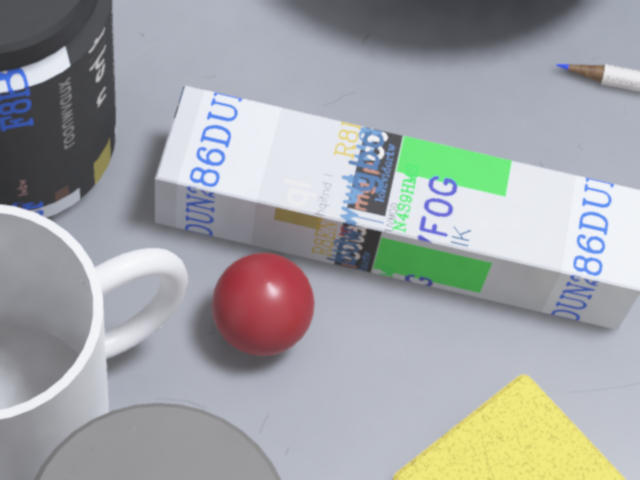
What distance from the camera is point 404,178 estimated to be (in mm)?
626

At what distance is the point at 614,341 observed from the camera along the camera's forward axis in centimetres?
64.2

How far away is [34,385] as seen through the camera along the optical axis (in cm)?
60.5

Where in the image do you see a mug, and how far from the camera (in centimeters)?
(58, 331), 60.9 centimeters

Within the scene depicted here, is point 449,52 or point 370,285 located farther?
point 449,52

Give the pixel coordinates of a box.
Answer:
[401,207]

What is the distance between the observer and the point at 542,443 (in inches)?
23.15

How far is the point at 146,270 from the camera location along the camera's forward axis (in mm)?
550

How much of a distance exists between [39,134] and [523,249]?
0.624ft

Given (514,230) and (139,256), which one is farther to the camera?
(514,230)

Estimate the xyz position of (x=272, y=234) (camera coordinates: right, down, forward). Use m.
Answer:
(-0.019, -0.002, 0.635)

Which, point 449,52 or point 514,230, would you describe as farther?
point 449,52

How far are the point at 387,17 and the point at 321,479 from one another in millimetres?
220

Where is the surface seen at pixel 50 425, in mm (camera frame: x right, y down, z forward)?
(-89, 62, 526)

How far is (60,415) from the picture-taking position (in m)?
0.525

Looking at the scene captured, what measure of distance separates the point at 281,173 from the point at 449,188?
0.219 ft

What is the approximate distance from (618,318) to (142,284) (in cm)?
19.1

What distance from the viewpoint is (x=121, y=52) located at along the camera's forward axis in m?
0.686

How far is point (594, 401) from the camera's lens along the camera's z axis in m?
0.628
